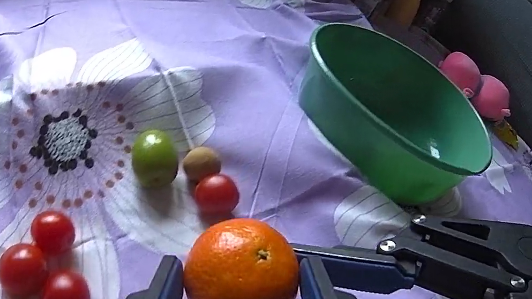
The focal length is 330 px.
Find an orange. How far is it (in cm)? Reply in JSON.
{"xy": [239, 266], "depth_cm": 10.4}
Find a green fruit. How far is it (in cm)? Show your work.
Position in the image: (153, 155)
Edges: (153, 129), (156, 187)
Apparent size = √((156 − 153)² + (187 − 129)²) = 58 px
Physical size ≈ 3.8 cm
Depth = focal length × physical size ÷ apparent size = 330 × 3.8 ÷ 58 = 21.6 cm
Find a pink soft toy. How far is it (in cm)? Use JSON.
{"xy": [486, 92], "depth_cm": 50.1}
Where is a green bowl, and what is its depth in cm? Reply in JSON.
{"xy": [385, 106], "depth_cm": 35.5}
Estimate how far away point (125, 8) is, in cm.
34.8
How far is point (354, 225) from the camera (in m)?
0.210
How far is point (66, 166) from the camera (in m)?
0.197
